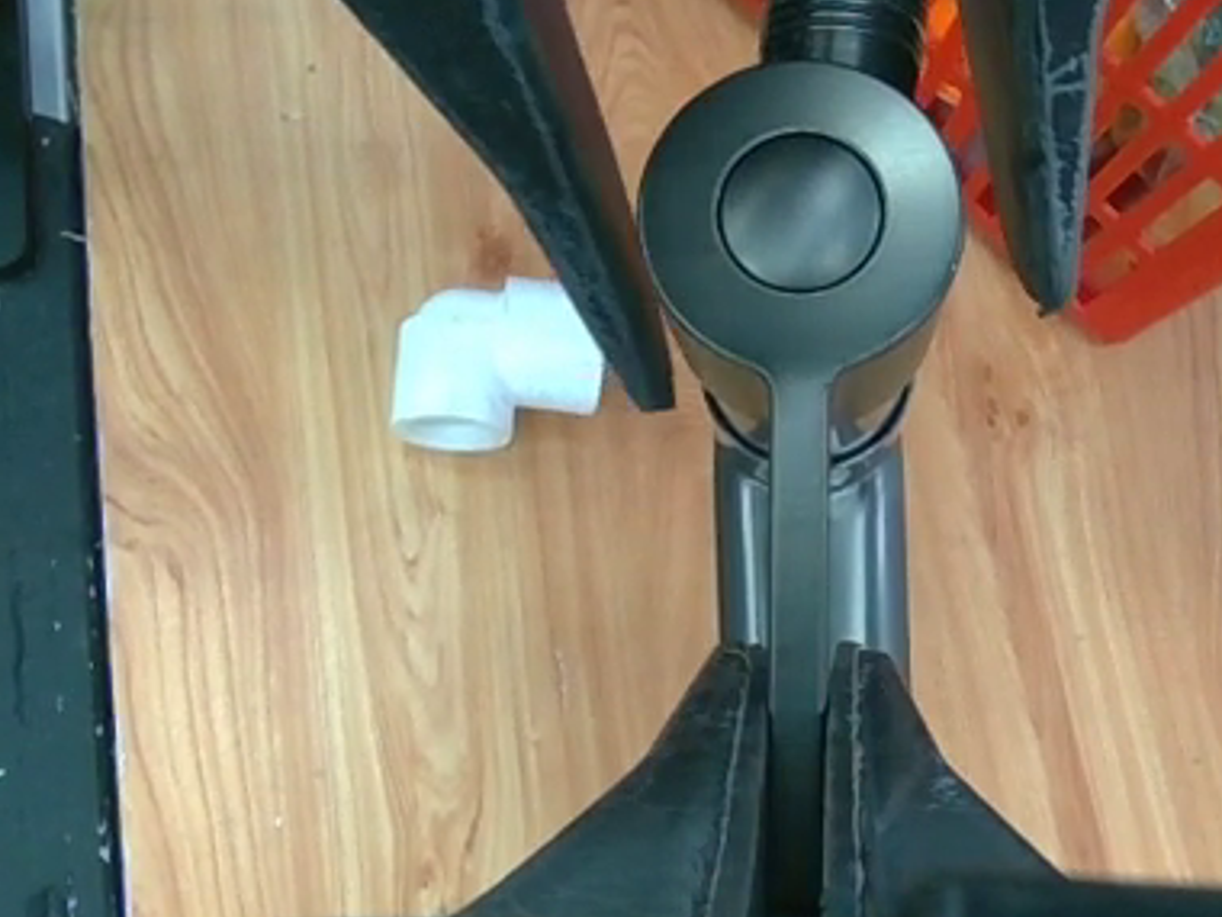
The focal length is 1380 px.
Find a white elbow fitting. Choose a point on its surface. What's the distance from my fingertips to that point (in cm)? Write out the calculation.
Where the fingertips would meet: at (738, 694), depth ≈ 14.9 cm
White elbow fitting: at (500, 355), depth ≈ 38.3 cm
Ahead = object depth − fingertip depth = 38.3 − 14.9 = 23.4 cm
Right of the fingertips ≈ -7.5 cm
Down from the fingertips ≈ -6.5 cm
Total distance = √(ahead² + right² + down²) = √(23.4² + (-7.5)² + (-6.5)²) = 25.4 cm
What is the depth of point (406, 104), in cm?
43.3
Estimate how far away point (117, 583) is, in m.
0.370
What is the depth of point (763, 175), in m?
0.124
